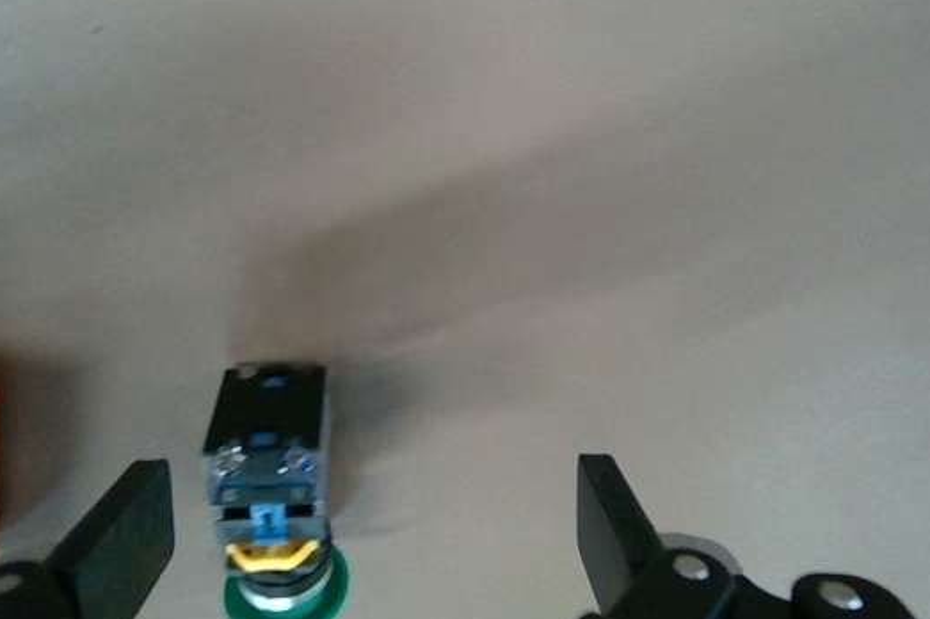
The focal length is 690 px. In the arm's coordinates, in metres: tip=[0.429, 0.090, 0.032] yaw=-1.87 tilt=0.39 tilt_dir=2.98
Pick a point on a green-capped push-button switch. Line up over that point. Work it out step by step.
Green-capped push-button switch: at (267, 445)
Going straight down, the gripper lands at: (376, 360)
Gap right in the image ≈ -0.027 m
Gap up in the image ≈ 0.000 m
Image right, in the arm's axes = (cos(yaw), sin(yaw)) = (cos(-1.87), sin(-1.87)) = (-0.295, -0.956)
Image up, in the arm's axes = (-sin(yaw), cos(yaw)) = (0.956, -0.295)
Move = gap right × image right + gap up × image up = -0.027 × (-0.295, -0.956) + 0.000 × (0.956, -0.295) = (0.008, 0.026) m
Goal = tip + move = (0.429, 0.090) + (0.008, 0.026) = (0.437, 0.116) m
Length of the move = √(0.008² + 0.026²) = 0.027 m
Lined up to begin with (within 0.02 m)? 0.027 ≥ 0.02, so no
